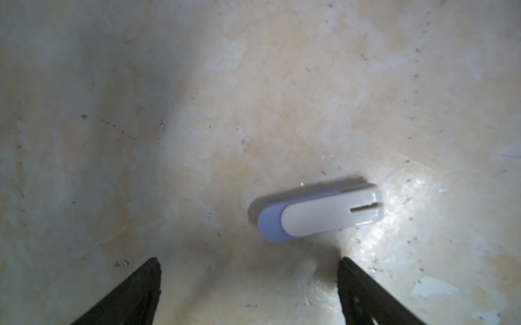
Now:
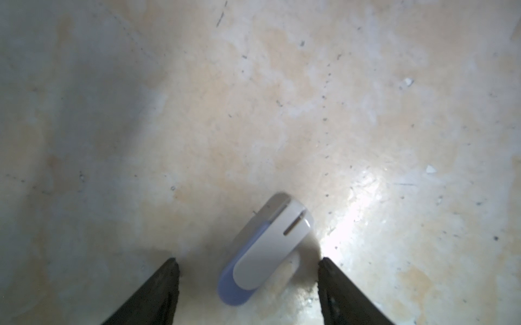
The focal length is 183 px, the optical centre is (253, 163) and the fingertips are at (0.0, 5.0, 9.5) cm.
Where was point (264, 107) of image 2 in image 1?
[346, 61]
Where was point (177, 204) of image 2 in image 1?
[246, 158]
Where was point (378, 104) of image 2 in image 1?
[487, 58]
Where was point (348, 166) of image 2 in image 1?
[437, 130]
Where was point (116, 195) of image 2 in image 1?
[190, 144]
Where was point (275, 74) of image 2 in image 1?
[362, 24]
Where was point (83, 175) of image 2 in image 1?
[163, 124]
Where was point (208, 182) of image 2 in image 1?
[278, 137]
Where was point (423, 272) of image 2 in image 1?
[518, 260]
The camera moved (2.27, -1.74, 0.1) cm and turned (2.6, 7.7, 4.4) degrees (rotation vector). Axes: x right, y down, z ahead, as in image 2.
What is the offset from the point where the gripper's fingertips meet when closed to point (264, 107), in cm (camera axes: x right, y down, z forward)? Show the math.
In image 1: (346, 61)
Lens distortion: small
With the camera's turn undone = (346, 61) rotated by (-2.6, -7.7, -4.4) degrees = (308, 71)
Shift in x = 308 - 264 = 44 px
Pixels from centre = 308 - 253 = 55 px
Depth = (focal length * move right - pixels from centre * move ahead) / shift = (183 * 2.27 - 55 * 0.1) / 44 = (415.41 - 5.5) / 44 = 409.91 / 44 = 9.3 cm
Right of the camera ~ 0.6 cm
Down from the camera ~ -2.7 cm
Offset = (right, down, depth) - fingertips = (0.6, -2.7, 9.3) - (0.0, 5.0, 9.5) = (0.6, -7.7, -0.2) cm
Between the fingers? no
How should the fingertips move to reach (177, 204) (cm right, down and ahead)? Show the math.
In image 1: (246, 158)
Lens distortion: small
With the camera's turn undone = (246, 158) rotated by (-2.6, -7.7, -4.4) degrees = (221, 168)
Shift in x = 221 - 177 = 44 px
Pixels from centre = 221 - 253 = -32 px
Depth = (focal length * move right - pixels from centre * move ahead) / shift = (183 * 2.27 - (-32) * 0.1) / 44 = (415.41 - (-3.2)) / 44 = 418.61 / 44 = 9.5 cm
Right of the camera = (x - centre x) * depth / focal length = (177 - 253) * 9.5 / 183 = -3.9 cm
Down from the camera = (y - centre y) * depth / focal length = (204 - 163) * 9.5 / 183 = 2.1 cm
Offset = (right, down, depth) - fingertips = (-3.9, 2.1, 9.5) - (0.0, 5.0, 9.5) = (-3.9, -2.9, 0.0) cm
Between the fingers? no
